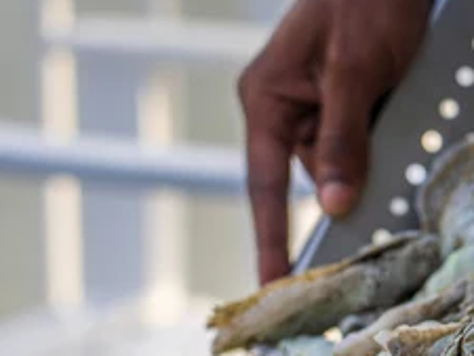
1. What's nearer the camera in this picture, the surface at (268, 190) or the oyster at (327, 293)?
oyster at (327, 293)
2. Depth of the surface at (447, 340) from the viewer (mm)? Roughly is fine.
899
3. Give an estimate of the distance between the surface at (462, 15) and the oyster at (327, 293). I need it in mm. Roughly is fine.
200
4. Find the distance between the surface at (468, 47) and the camera. I need it in mm. Roughly is fine.
1187
5. What's the z-distance of the surface at (462, 15) from the camera (mm)? Roughly is fine.
1182
6. Could you tell me how far apart the surface at (447, 340) and the surface at (268, 190) really are (mm)? Roughly is fine.
366
